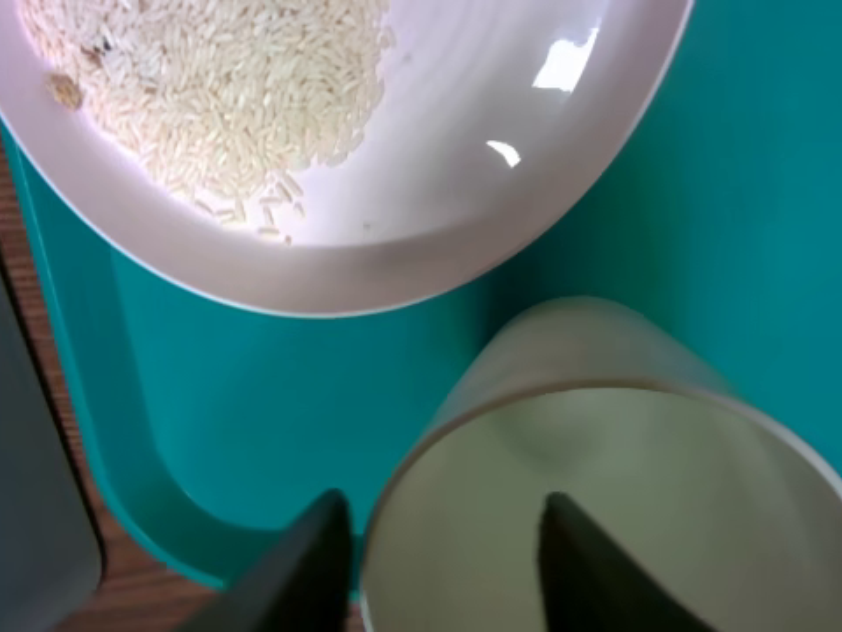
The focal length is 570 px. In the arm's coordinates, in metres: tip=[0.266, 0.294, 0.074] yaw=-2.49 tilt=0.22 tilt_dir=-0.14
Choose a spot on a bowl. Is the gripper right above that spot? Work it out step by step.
Bowl: at (523, 78)
Spot straight below the gripper: (483, 360)
Gap right in the picture: about 0.009 m
Gap up in the picture: about 0.078 m
Picture right, in the arm's axes = (cos(yaw), sin(yaw)) = (cos(-2.49), sin(-2.49)) = (-0.795, -0.606)
Picture up, in the arm's axes = (-sin(yaw), cos(yaw)) = (0.606, -0.795)
Move = gap right * picture right + gap up * picture up = 0.009 * (-0.795, -0.606) + 0.078 * (0.606, -0.795) = (0.040, -0.067) m
New position = tip + move = (0.266, 0.294) + (0.040, -0.067) = (0.306, 0.227) m
Length of the move = sqrt(0.040^2 + (-0.067)^2) = 0.078 m
Lined up (within 0.02 m)? 0.078 >= 0.02, so no
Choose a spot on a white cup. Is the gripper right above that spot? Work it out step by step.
White cup: at (590, 413)
Spot straight below the gripper: (483, 360)
Gap right in the picture: about 0.032 m
Gap up in the picture: about -0.011 m
Picture right, in the arm's axes = (cos(yaw), sin(yaw)) = (cos(-2.49), sin(-2.49)) = (-0.795, -0.606)
Picture up, in the arm's axes = (-sin(yaw), cos(yaw)) = (0.606, -0.795)
Move = gap right * picture right + gap up * picture up = 0.032 * (-0.795, -0.606) + (-0.011) * (0.606, -0.795) = (-0.032, -0.011) m
New position = tip + move = (0.266, 0.294) + (-0.032, -0.011) = (0.234, 0.283) m
Length of the move = sqrt((-0.032)^2 + (-0.011)^2) = 0.034 m
Lined up (within 0.02 m)? 0.034 >= 0.02, so no
